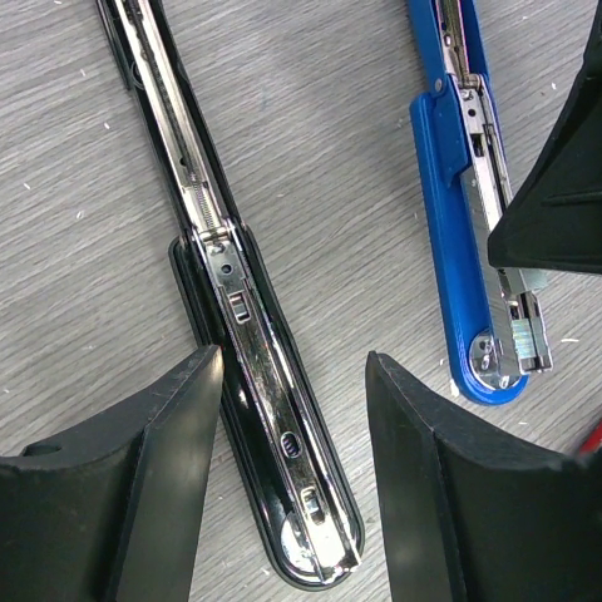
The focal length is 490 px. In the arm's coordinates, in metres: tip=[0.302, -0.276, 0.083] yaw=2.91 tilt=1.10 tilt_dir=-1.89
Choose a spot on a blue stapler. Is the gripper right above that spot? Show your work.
Blue stapler: pixel (497, 344)
Spot straight below the gripper: (276, 367)
Gap right in the image ≈ 0.097 m
Gap up in the image ≈ 0.013 m
Image right, in the arm's axes = (cos(yaw), sin(yaw)) = (cos(2.91), sin(2.91)) = (-0.973, 0.230)
Image up, in the arm's axes = (-sin(yaw), cos(yaw)) = (-0.230, -0.973)
Move = gap right · image right + gap up · image up = 0.097 · (-0.973, 0.230) + 0.013 · (-0.230, -0.973) = (-0.097, 0.010) m
Target = tip + move = (0.302, -0.276) + (-0.097, 0.010) = (0.205, -0.266) m
Distance to move = √((-0.097)² + 0.010²) = 0.098 m
Lined up (within 0.02 m)? 0.098 ≥ 0.02, so no
